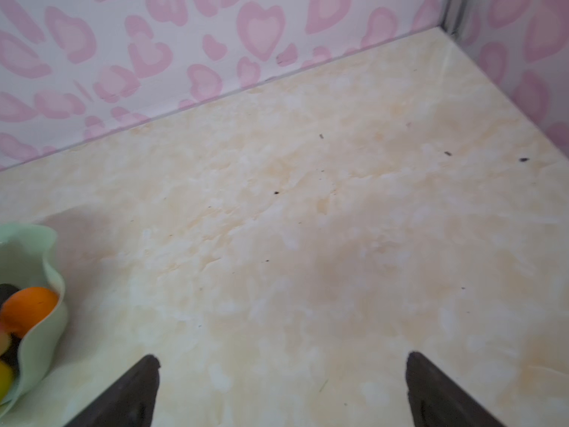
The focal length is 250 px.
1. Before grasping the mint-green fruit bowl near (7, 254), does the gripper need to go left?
Yes
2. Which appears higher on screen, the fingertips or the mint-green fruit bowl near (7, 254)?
The mint-green fruit bowl near (7, 254)
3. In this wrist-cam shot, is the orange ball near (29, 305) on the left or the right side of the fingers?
Left
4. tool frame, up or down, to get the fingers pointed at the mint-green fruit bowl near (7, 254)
Down
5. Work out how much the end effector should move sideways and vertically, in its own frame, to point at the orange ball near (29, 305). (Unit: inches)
9.4 inches to the left, 3.4 inches down
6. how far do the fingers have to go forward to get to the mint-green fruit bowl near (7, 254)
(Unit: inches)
About 7.4 inches
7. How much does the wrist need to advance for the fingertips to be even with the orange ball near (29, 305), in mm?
About 123 millimetres
